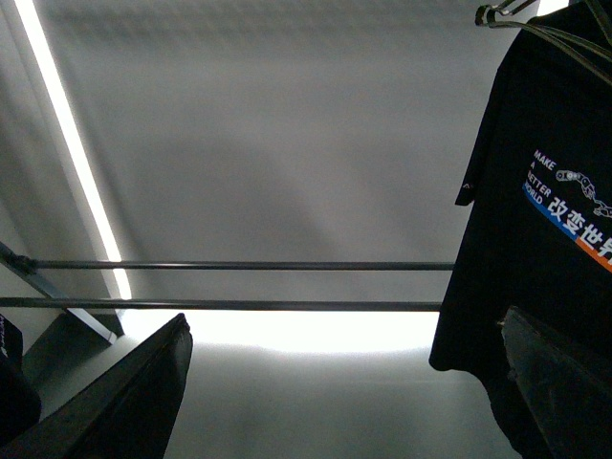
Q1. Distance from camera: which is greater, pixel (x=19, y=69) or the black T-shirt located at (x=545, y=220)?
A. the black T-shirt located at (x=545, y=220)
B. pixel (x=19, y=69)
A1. B.

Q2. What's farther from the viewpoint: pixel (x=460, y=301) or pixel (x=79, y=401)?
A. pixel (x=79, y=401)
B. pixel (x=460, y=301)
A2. B.

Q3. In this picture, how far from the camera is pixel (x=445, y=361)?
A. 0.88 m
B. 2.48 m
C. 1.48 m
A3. A.

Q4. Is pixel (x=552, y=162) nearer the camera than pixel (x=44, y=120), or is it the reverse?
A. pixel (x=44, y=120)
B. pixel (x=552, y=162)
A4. B.

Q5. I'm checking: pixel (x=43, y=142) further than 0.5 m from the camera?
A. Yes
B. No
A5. A.

